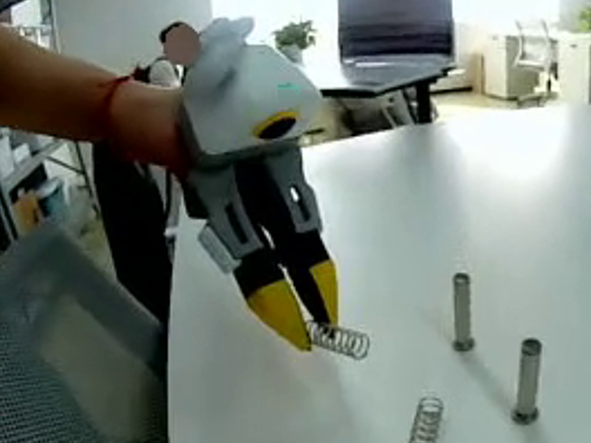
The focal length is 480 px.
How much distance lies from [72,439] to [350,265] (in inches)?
11.88

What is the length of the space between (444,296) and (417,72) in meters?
0.65

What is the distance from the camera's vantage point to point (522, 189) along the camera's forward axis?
1.834ft

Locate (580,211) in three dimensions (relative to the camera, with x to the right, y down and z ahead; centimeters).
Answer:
(32.4, -1.9, 47.6)

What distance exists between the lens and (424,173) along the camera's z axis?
0.66 meters

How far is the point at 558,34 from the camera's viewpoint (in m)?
3.61

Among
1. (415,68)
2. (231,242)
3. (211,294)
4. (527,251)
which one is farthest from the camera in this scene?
(415,68)

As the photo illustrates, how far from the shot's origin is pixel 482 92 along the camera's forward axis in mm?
4404

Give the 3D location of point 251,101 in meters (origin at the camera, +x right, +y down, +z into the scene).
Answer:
(-0.026, -0.066, 0.257)

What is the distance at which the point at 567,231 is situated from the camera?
1.443 ft

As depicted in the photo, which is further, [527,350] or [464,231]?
[464,231]

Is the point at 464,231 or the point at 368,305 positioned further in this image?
the point at 464,231

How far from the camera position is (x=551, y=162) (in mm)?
634

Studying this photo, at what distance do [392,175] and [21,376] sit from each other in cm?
54.4

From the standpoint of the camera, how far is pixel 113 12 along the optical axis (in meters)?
3.74

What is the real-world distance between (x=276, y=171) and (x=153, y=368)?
0.717 feet

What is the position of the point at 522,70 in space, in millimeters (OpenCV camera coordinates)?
(2044, -1500, 3973)

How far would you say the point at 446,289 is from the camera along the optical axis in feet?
1.28

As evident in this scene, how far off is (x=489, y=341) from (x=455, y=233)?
0.586 ft

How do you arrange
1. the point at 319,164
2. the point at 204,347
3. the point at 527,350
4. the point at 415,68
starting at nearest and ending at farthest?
the point at 527,350
the point at 204,347
the point at 319,164
the point at 415,68

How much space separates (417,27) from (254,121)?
0.83 m

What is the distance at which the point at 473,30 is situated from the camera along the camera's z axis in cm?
420.5

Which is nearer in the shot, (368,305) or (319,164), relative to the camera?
(368,305)
